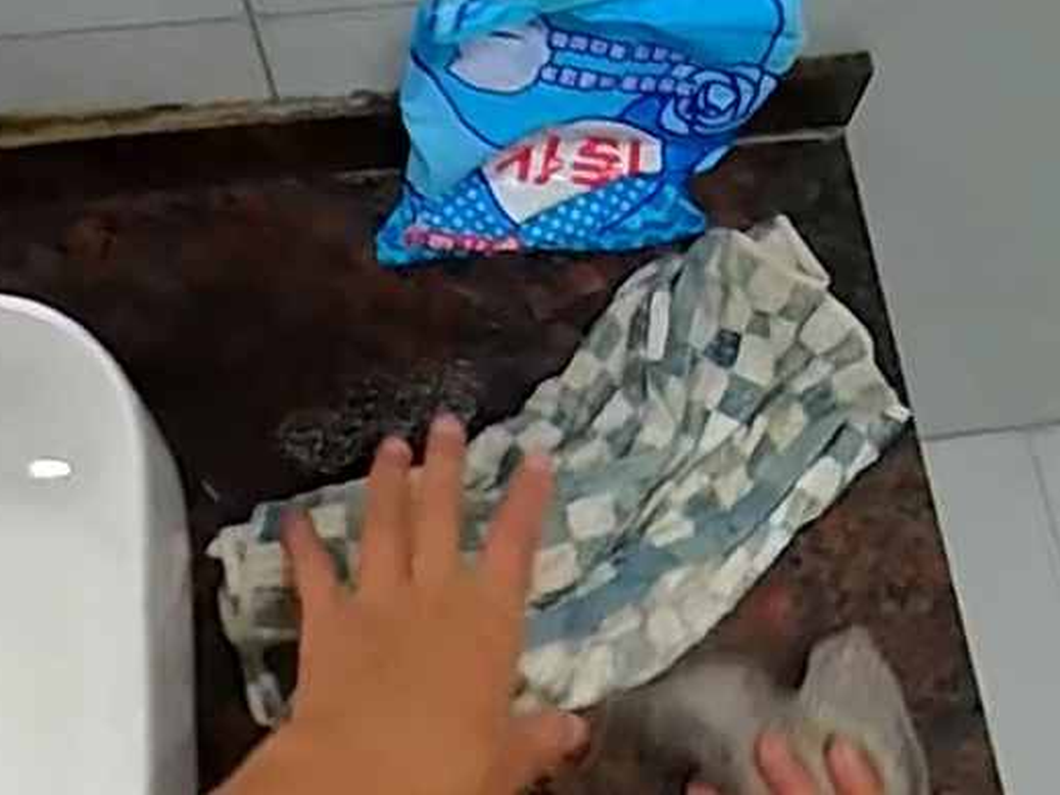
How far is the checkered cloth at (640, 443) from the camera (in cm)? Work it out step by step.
Edge pixels: (252, 716), (866, 332)
Actual size ≈ 32.6 cm
Apparent size = sqrt((866 - 252)^2 + (716 - 332)^2) = 724 px
Focal length ≈ 1180 px
Depth = focal length * actual size / apparent size = 1180 * 32.6 / 724 = 53.1 cm
